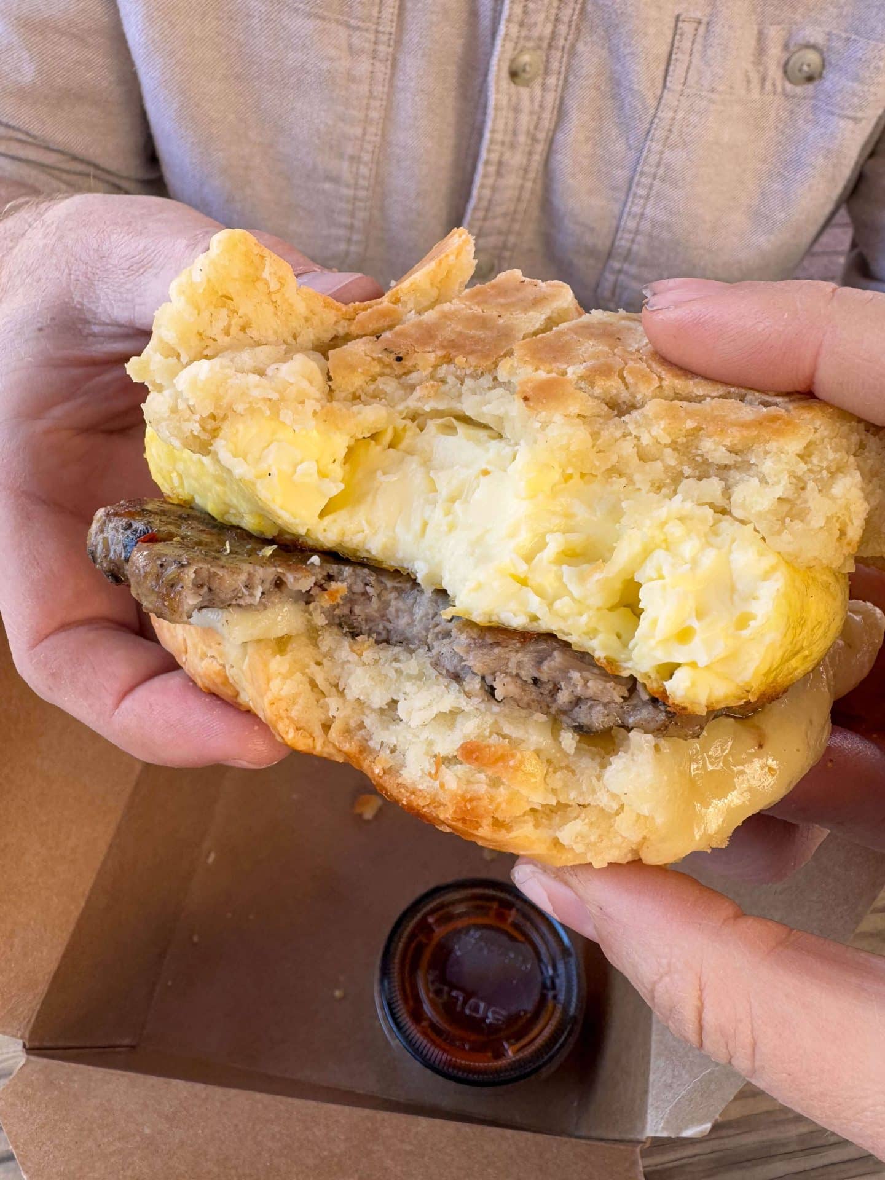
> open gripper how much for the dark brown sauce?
~45 millimetres
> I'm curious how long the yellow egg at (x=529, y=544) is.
~93 millimetres
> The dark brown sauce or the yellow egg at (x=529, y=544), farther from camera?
the dark brown sauce
